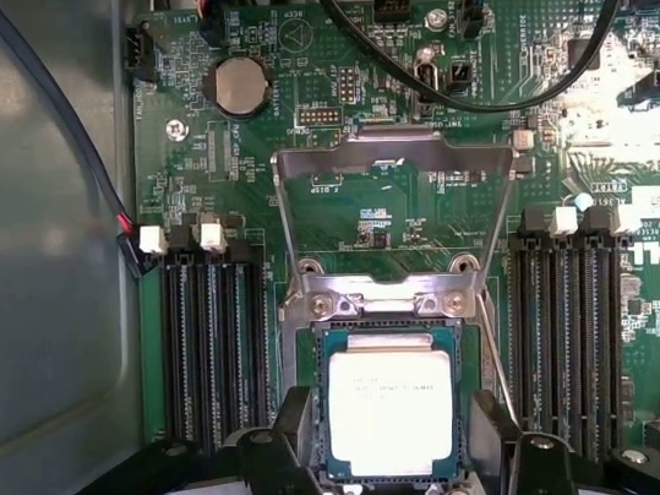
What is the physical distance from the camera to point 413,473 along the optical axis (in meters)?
0.17

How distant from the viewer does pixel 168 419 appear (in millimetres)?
175

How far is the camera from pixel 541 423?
0.17 metres

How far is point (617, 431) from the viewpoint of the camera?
163 mm

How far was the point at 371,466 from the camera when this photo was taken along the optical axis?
16.6 cm

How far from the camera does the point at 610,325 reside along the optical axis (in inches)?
6.48

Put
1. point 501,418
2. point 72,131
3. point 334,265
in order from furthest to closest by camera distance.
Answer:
point 334,265 > point 72,131 > point 501,418

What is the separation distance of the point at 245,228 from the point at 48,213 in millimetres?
63

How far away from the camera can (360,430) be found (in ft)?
0.54

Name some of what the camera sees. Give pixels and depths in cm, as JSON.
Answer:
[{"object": "cpu", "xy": [391, 412], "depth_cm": 16.5}]

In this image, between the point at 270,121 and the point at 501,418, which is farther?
the point at 270,121

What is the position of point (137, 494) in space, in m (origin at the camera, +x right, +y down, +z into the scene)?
(-0.034, 0.043, 0.084)

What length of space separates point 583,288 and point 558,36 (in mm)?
91

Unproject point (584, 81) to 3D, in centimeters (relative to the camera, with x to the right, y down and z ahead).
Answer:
(9.2, -6.0, 17.0)

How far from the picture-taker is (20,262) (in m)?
0.13

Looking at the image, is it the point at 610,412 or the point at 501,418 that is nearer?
the point at 501,418

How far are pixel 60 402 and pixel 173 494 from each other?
0.07 metres

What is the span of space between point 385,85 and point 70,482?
16.5 centimetres
